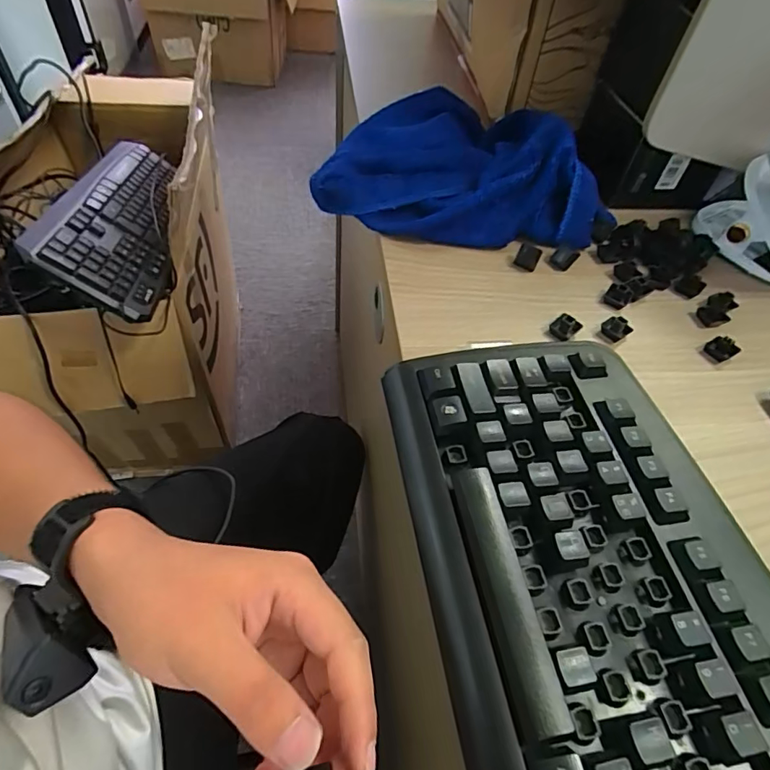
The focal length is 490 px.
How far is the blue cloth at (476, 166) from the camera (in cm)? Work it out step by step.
Edges: (313, 174), (614, 223)
Actual size ≈ 26.6 cm
Apparent size = √((614 - 313)² + (223 - 174)²) = 305 px
Depth = focal length · actual size / apparent size = 490 · 26.6 / 305 = 42.7 cm
